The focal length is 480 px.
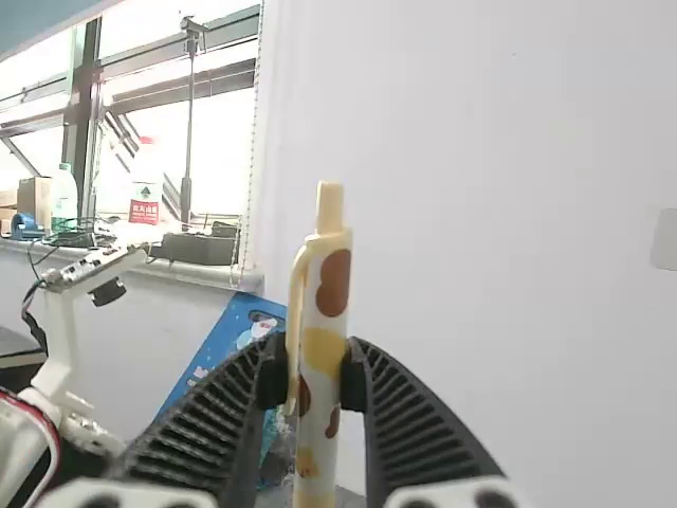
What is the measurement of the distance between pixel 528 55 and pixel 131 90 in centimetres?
123.6

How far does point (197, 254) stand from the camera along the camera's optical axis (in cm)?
86.6

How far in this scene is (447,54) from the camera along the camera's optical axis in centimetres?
62.1

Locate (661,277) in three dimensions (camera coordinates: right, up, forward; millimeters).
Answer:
(303, -22, 466)

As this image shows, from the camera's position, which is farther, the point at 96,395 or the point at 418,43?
the point at 96,395

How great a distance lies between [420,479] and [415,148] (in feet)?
1.940

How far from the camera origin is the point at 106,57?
147.1 centimetres

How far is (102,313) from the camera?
1.046 metres

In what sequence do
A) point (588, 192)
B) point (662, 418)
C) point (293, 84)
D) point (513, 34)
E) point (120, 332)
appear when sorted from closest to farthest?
point (662, 418) → point (588, 192) → point (513, 34) → point (293, 84) → point (120, 332)

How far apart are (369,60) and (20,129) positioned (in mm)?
1816

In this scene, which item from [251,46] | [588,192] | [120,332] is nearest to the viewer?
[588,192]

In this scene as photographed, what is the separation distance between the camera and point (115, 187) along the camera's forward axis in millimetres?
1443

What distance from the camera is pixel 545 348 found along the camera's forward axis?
52.1 cm

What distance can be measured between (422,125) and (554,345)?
1.046 ft

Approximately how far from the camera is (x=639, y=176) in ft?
1.587

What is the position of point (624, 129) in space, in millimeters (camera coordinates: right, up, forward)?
(283, 129, 494)

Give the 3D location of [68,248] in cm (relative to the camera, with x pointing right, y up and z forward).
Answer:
(-66.1, 1.6, 112.3)

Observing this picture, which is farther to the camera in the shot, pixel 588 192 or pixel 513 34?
pixel 513 34

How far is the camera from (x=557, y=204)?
0.527 m

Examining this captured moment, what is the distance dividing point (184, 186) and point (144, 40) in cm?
55.6

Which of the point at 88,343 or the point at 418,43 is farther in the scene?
the point at 88,343

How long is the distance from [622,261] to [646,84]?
0.183m

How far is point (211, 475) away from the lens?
0.076m
